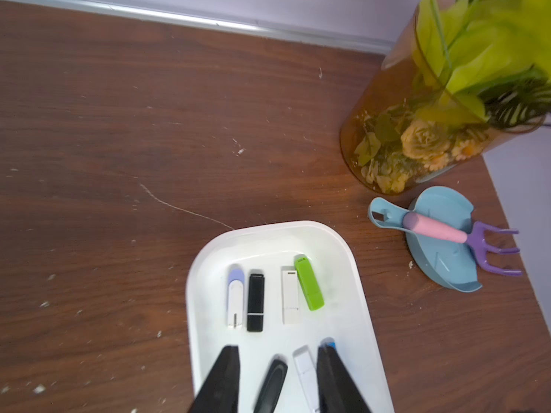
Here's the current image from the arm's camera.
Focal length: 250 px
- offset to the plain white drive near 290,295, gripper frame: 1.2 cm right, 12.6 cm down, 14.8 cm forward
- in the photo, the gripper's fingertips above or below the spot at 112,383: above
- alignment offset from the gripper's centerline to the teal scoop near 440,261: 23.8 cm right, 14.8 cm down
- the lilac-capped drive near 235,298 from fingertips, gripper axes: 4.7 cm left, 11.8 cm down, 13.5 cm forward
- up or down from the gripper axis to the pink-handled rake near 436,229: down
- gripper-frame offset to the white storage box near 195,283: 7.0 cm left, 6.1 cm down, 9.6 cm forward
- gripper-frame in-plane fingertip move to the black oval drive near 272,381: 0.7 cm left, 17.6 cm down
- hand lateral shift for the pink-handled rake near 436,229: 21.6 cm right
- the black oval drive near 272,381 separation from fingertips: 19.7 cm
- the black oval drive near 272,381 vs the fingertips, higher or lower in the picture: lower
